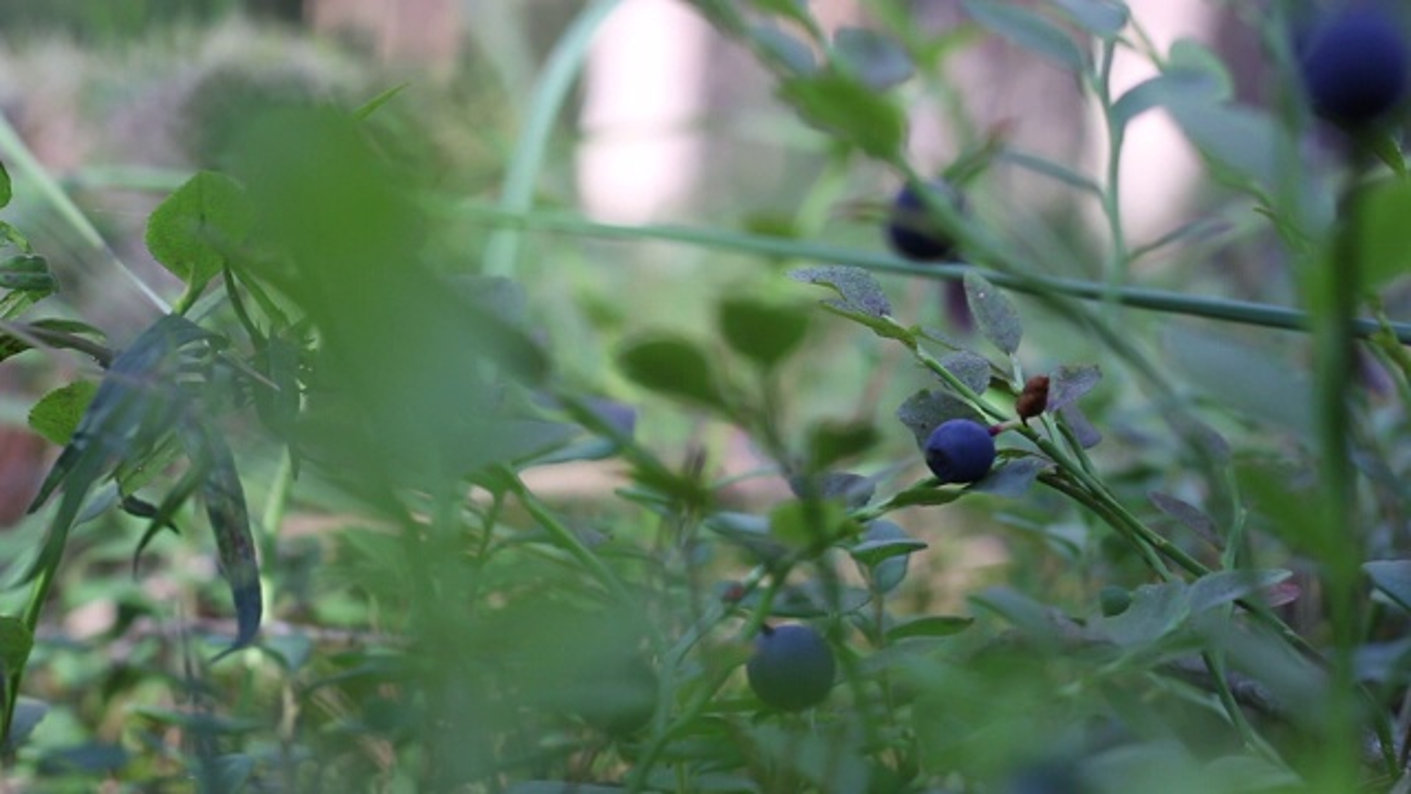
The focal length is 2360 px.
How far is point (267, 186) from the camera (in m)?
0.169
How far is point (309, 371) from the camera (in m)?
0.242
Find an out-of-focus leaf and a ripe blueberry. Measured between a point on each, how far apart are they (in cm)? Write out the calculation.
Out-of-focus leaf: at (228, 528), depth ≈ 22.3 cm
Ripe blueberry: at (790, 667), depth ≈ 22.4 cm
Gap across the image ≈ 5.5 cm
Depth gap = 22.4 - 22.3 = 0.1 cm
Straight-line distance = √(gap across the image² + depth gap²) = √(5.5² + 0.1²) = 5.5 cm
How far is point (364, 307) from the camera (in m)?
0.173
